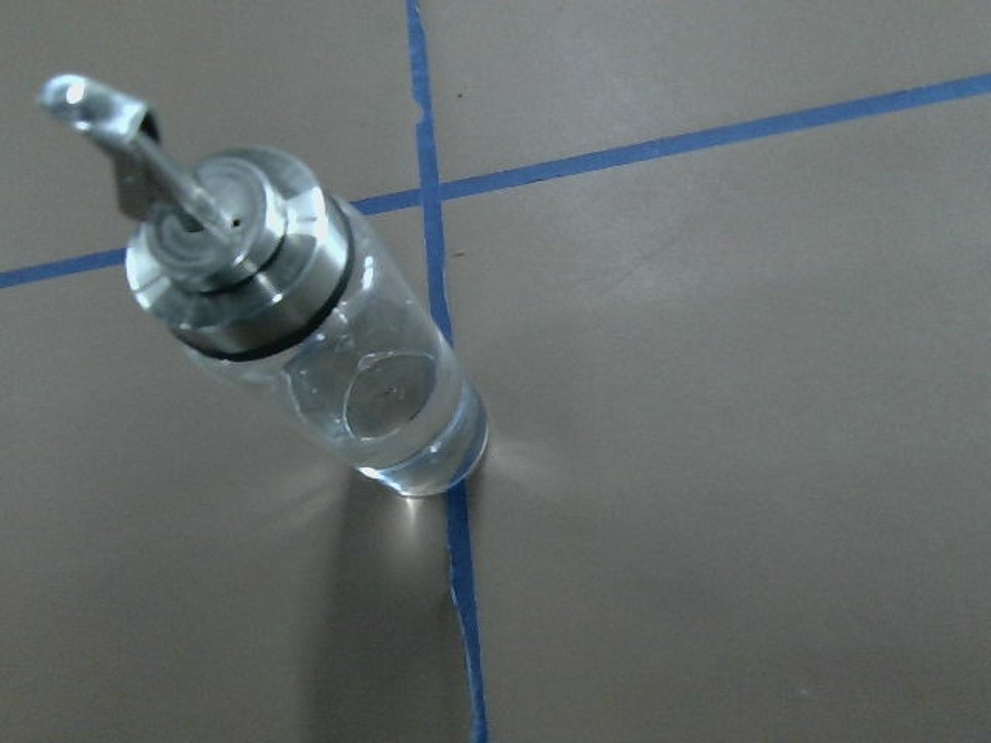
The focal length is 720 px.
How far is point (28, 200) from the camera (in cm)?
41.3
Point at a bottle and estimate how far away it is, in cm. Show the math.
Position in the image: (281, 290)
Edge pixels: (186, 351), (338, 198)
Size in pixels = √((338 - 186)² + (351 - 198)²) = 216 px
True size ≈ 5.4 cm
Depth = focal length · true size / size in pixels = 720 · 5.4 / 216 = 18.0 cm
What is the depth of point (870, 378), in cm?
29.7
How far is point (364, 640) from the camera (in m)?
0.296
